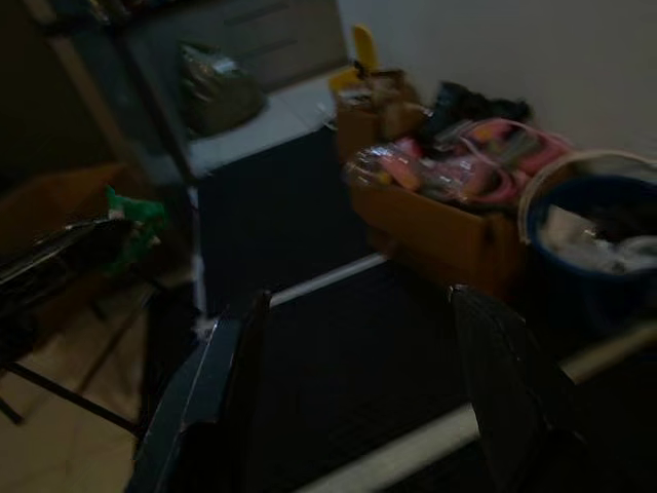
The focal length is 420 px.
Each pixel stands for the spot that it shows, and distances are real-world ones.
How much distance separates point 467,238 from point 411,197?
0.167m

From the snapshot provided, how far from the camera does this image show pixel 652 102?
0.763 meters

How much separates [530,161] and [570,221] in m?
0.153

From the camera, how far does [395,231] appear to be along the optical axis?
1103 millimetres

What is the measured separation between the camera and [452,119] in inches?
44.16

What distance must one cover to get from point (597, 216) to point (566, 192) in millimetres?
78

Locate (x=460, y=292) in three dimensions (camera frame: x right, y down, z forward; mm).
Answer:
(35, 13, 107)

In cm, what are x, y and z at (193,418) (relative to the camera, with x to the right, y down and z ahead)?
(-2.1, 2.9, 6.7)

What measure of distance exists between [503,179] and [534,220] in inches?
4.60

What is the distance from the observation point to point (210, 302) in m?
1.354

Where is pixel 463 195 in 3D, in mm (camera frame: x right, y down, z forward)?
(303, -99, 916)

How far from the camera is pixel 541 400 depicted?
0.069 metres

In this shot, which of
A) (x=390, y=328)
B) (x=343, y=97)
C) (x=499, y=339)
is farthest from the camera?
(x=343, y=97)

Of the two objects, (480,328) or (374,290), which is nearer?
(480,328)

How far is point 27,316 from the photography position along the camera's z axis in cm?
21.9

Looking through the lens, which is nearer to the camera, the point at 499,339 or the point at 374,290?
the point at 499,339

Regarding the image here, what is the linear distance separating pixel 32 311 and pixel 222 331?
192mm

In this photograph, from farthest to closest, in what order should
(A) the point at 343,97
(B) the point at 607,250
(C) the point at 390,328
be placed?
(A) the point at 343,97, (C) the point at 390,328, (B) the point at 607,250

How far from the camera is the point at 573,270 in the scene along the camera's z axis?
739 mm

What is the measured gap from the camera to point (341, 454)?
0.850m

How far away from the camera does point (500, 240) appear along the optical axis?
87.0cm

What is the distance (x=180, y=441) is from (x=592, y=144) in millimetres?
1086
